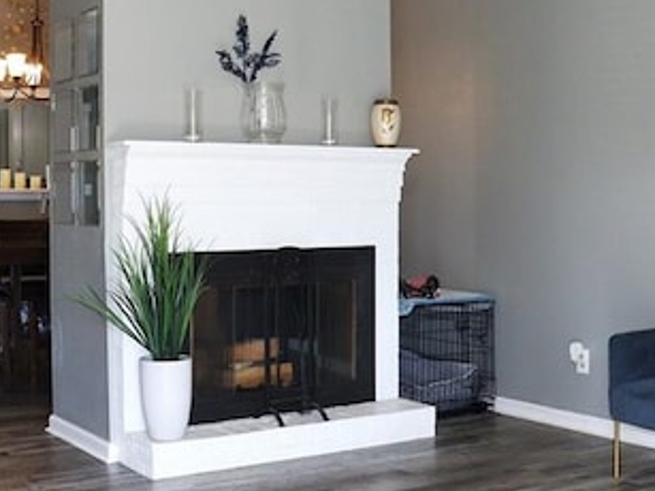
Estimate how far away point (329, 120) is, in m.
5.246
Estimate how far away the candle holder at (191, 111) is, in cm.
481.6
